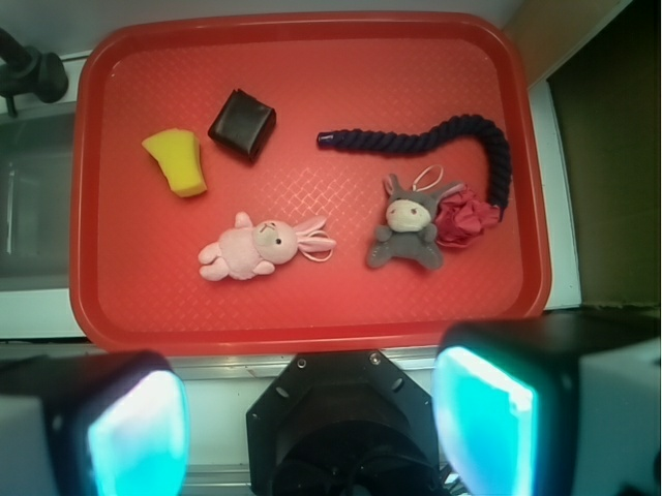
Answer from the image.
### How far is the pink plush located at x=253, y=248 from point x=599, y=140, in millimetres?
309 millimetres

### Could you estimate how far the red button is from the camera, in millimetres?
I can't find the red button in this picture.

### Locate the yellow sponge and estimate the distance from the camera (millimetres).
x=177, y=162, 273 millimetres

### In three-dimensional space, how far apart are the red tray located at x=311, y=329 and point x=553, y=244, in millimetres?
Estimated: 241 millimetres.

